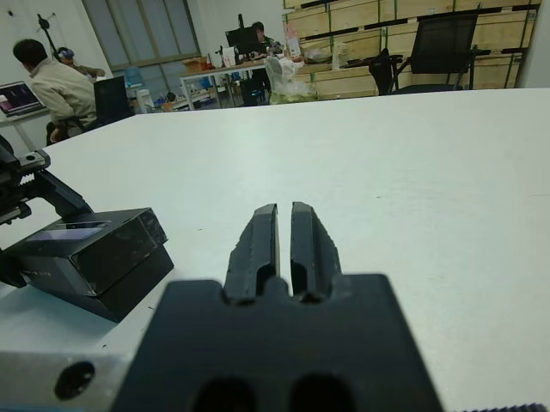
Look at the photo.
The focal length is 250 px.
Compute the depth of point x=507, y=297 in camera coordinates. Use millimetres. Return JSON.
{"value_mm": 127}

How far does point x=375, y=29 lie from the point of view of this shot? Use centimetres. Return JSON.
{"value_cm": 228.2}

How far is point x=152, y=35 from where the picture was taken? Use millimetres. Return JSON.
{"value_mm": 4053}

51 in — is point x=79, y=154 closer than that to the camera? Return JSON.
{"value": true}

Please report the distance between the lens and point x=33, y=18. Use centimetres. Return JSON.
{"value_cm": 263.9}

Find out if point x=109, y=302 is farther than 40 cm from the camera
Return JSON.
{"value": false}

